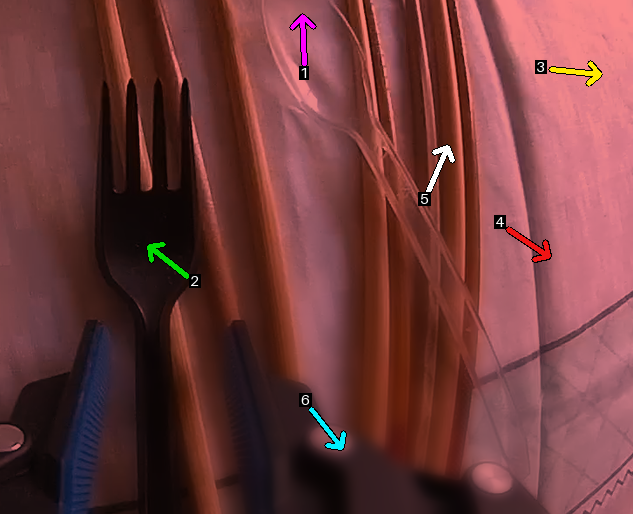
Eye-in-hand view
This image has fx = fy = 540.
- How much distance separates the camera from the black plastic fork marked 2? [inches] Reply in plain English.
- The black plastic fork marked 2 appears at a camera distance of 5 in.
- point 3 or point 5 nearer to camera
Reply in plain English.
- Looking at point 3 and point 5, what sits nearer the lens is point 5.
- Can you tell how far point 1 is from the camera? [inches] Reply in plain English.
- As far as I can tell, point 1 is 6 in from the camera.
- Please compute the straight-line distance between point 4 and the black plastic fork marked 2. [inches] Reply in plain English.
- The segment joining point 4 and the black plastic fork marked 2 has a length of 6 in.
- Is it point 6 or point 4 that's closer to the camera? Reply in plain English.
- Of point 6 and point 4, the shallower in depth is point 6.
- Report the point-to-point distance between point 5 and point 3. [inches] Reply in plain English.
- Going straight from point 5 to point 3 covers 5 in.
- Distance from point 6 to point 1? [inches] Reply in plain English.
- Measured in 3D, the distance from point 1 to point 6 is 5 in.
